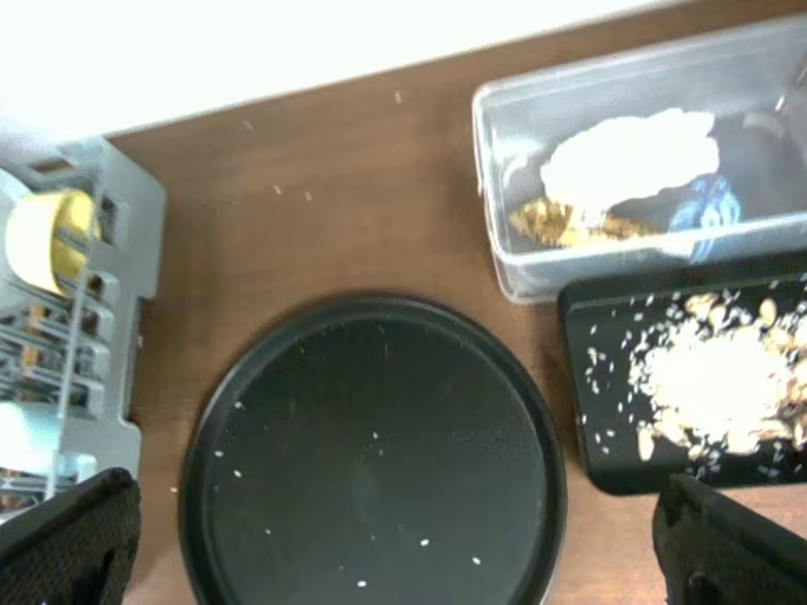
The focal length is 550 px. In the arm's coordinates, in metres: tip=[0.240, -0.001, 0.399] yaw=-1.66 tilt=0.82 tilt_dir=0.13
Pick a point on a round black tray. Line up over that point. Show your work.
Round black tray: pixel (363, 439)
Where the gripper would land: (503, 509)
Offset right in the picture ≈ -0.127 m
Offset up in the picture ≈ 0.062 m
Picture right, in the arm's axes = (cos(yaw), sin(yaw)) = (cos(-1.66), sin(-1.66)) = (-0.089, -0.996)
Picture up, in the arm's axes = (-sin(yaw), cos(yaw)) = (0.996, -0.089)
Move = offset right * picture right + offset up * picture up = -0.127 * (-0.089, -0.996) + 0.062 * (0.996, -0.089) = (0.073, 0.121) m
Goal = tip + move = (0.240, -0.001) + (0.073, 0.121) = (0.313, 0.120) m
Distance to move = sqrt(0.073^2 + 0.121^2) = 0.141 m
Lined up before the move (within 0.02 m)? 0.141 >= 0.02, so no
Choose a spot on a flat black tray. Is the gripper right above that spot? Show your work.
Flat black tray: pixel (584, 387)
Where the gripper would land: (503, 509)
Offset right in the picture ≈ 0.078 m
Offset up in the picture ≈ 0.103 m
Picture right, in the arm's axes = (cos(yaw), sin(yaw)) = (cos(-1.66), sin(-1.66)) = (-0.089, -0.996)
Picture up, in the arm's axes = (-sin(yaw), cos(yaw)) = (0.996, -0.089)
Move = offset right * picture right + offset up * picture up = 0.078 * (-0.089, -0.996) + 0.103 * (0.996, -0.089) = (0.096, -0.087) m
Goal = tip + move = (0.240, -0.001) + (0.096, -0.087) = (0.336, -0.088) m
Distance to move = sqrt(0.096^2 + (-0.087)^2) = 0.130 m
Lined up (within 0.02 m)? 0.130 >= 0.02, so no
